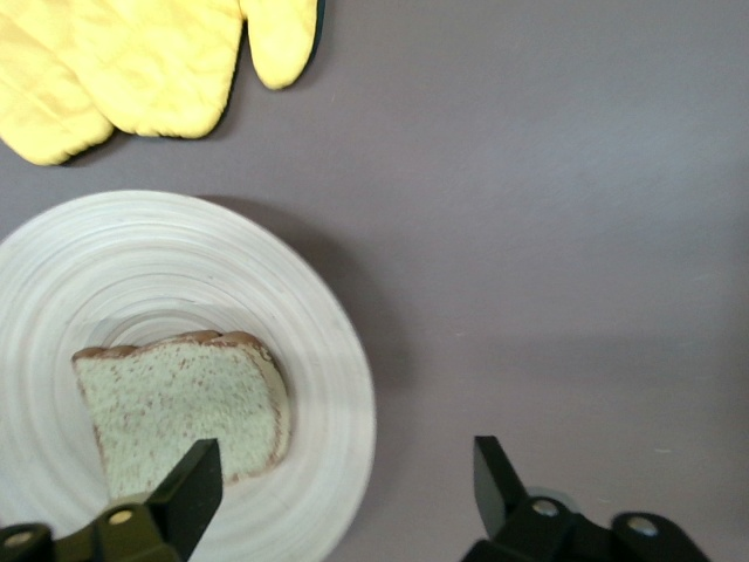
Question: Which half of a non-mirrored copy of this photo contains the part of the plate at (115, 268), right or left?
Answer: left

Question: Suppose a half-photo thumbnail must exclude the bread at (170, 392). Which half, left or right, should it show?
Answer: right

